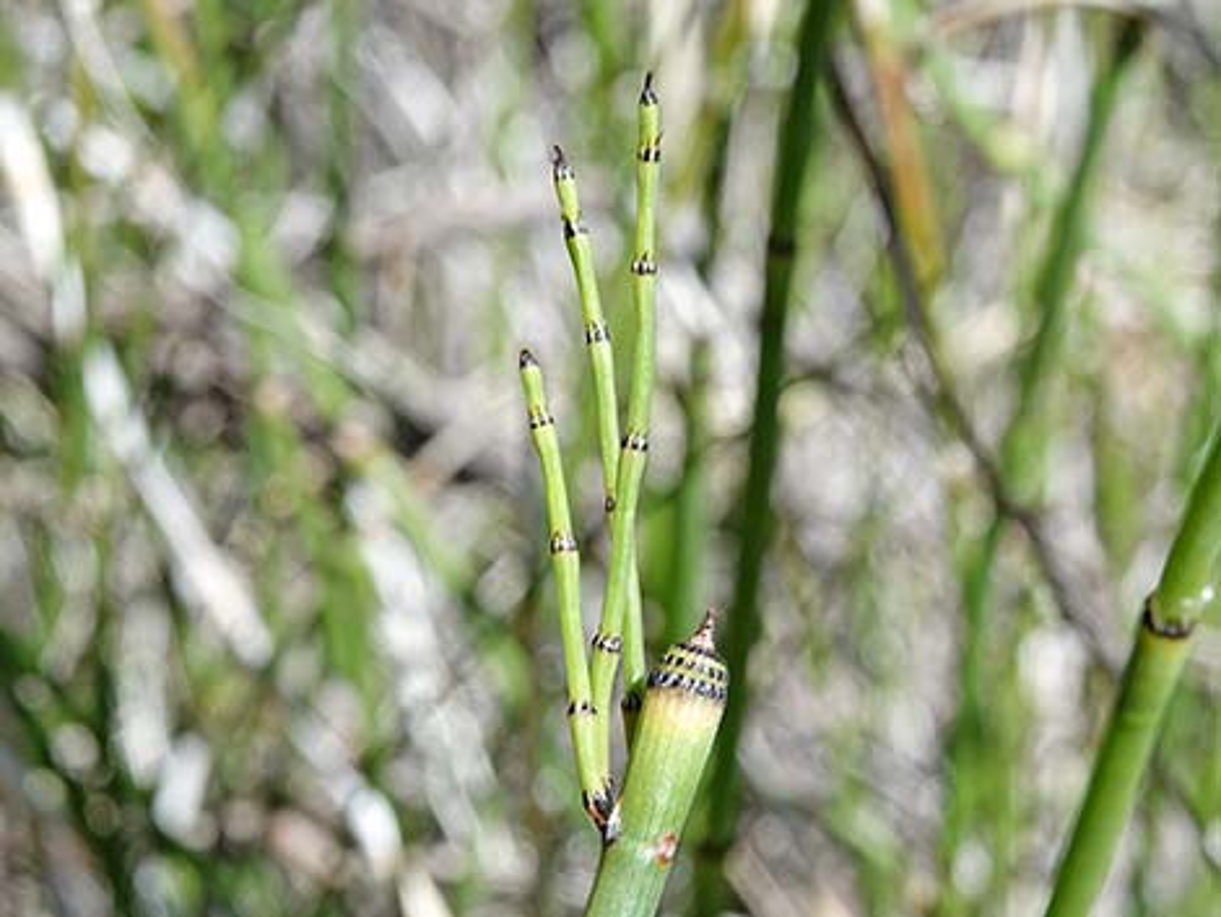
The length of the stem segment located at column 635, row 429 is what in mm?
62
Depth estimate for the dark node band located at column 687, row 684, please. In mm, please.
281
